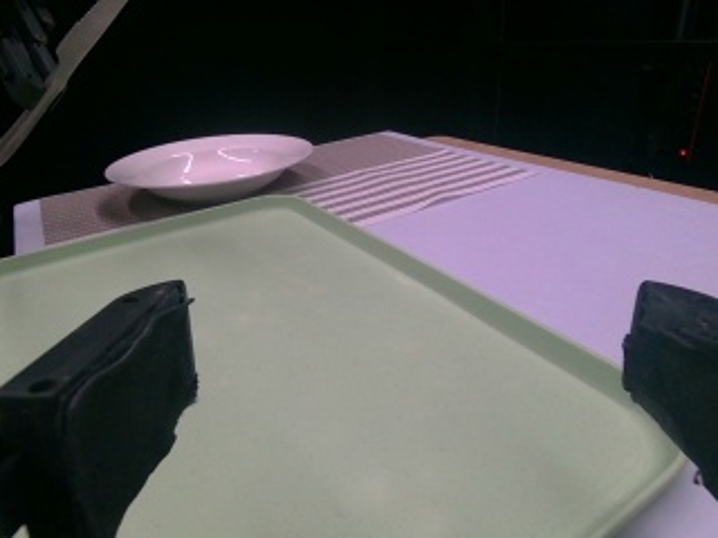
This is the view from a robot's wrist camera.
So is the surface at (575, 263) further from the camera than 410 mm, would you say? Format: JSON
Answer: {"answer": false}
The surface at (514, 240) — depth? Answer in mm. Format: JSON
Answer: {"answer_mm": 369}
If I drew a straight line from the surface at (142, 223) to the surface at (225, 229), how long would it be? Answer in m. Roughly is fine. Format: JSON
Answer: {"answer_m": 0.09}
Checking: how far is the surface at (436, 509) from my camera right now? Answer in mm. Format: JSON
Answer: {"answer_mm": 167}
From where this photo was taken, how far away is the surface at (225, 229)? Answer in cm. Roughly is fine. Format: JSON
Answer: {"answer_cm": 41}
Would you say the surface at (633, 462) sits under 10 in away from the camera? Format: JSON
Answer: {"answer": true}
